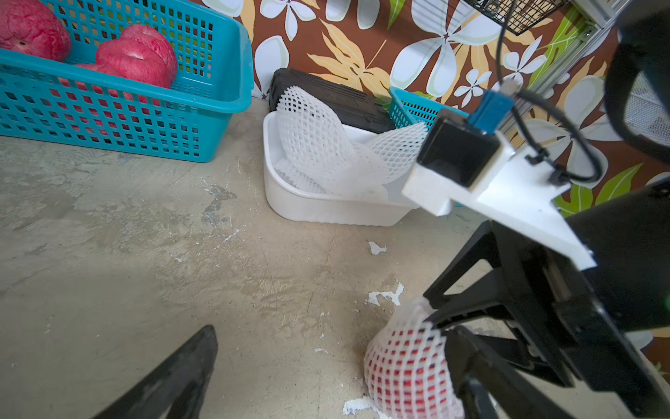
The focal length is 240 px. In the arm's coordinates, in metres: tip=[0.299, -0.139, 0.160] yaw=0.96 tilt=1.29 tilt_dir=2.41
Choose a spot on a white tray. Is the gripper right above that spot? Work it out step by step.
White tray: pixel (298, 205)
Going straight down, the gripper lands at: (262, 402)
Offset right in the picture ~ -0.001 m
Offset up in the picture ~ 0.168 m
Picture right, in the arm's axes = (cos(yaw), sin(yaw)) = (cos(0.96), sin(0.96)) = (0.574, 0.819)
Picture up, in the arm's axes = (-sin(yaw), cos(yaw)) = (-0.819, 0.574)
Move = offset right * picture right + offset up * picture up = -0.001 * (0.574, 0.819) + 0.168 * (-0.819, 0.574) = (-0.138, 0.096) m
Target = tip + move = (0.299, -0.139) + (-0.138, 0.096) = (0.161, -0.043) m
Distance to move = sqrt((-0.138)**2 + 0.096**2) = 0.168 m
Lined up (within 0.02 m)? 0.168 >= 0.02, so no
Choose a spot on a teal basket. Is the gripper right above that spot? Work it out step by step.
Teal basket: pixel (64, 103)
Going straight down, the gripper lands at: (262, 402)
Offset right in the picture ~ -0.235 m
Offset up in the picture ~ 0.188 m
Picture right, in the arm's axes = (cos(yaw), sin(yaw)) = (cos(0.96), sin(0.96)) = (0.574, 0.819)
Picture up, in the arm's axes = (-sin(yaw), cos(yaw)) = (-0.819, 0.574)
Move = offset right * picture right + offset up * picture up = -0.235 * (0.574, 0.819) + 0.188 * (-0.819, 0.574) = (-0.289, -0.085) m
Target = tip + move = (0.299, -0.139) + (-0.289, -0.085) = (0.010, -0.224) m
Distance to move = sqrt((-0.289)**2 + (-0.085)**2) = 0.301 m
Lined up (within 0.02 m)? 0.301 >= 0.02, so no
